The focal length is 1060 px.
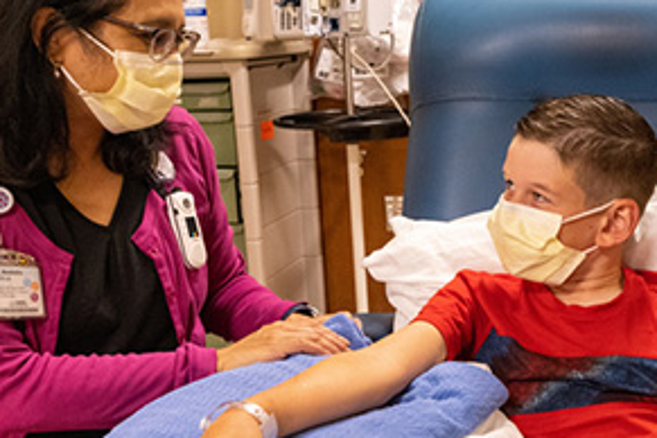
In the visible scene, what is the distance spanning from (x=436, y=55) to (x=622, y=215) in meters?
0.44

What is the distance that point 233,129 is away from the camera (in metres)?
3.11

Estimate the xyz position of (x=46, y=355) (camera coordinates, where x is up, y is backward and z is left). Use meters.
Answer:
(-0.16, -1.24, 0.32)

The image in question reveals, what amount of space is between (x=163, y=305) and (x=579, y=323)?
528 mm

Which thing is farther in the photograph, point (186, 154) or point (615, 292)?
point (186, 154)

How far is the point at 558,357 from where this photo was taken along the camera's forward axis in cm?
124

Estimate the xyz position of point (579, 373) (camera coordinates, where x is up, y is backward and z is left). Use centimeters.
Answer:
(-18, -122, -30)

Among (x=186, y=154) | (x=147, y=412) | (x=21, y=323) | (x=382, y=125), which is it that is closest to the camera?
(x=147, y=412)

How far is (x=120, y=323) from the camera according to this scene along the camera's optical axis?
1.34m

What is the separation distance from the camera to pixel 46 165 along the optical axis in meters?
1.30

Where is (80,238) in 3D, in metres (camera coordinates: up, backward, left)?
(-0.02, -1.32, 0.30)

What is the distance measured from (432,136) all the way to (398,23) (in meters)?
1.77

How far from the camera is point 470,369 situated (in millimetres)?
1148

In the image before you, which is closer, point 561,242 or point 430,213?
point 561,242

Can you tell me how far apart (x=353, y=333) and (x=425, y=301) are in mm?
135

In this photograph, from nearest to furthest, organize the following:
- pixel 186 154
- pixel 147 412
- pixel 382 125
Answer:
1. pixel 147 412
2. pixel 186 154
3. pixel 382 125

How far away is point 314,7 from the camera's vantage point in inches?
120

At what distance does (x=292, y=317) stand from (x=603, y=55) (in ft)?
1.86

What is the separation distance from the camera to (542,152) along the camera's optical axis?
4.11 ft

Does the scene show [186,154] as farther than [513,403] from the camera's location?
Yes

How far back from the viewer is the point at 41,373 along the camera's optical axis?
1.21 m

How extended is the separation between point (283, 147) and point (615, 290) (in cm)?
235

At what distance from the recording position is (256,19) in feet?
10.9
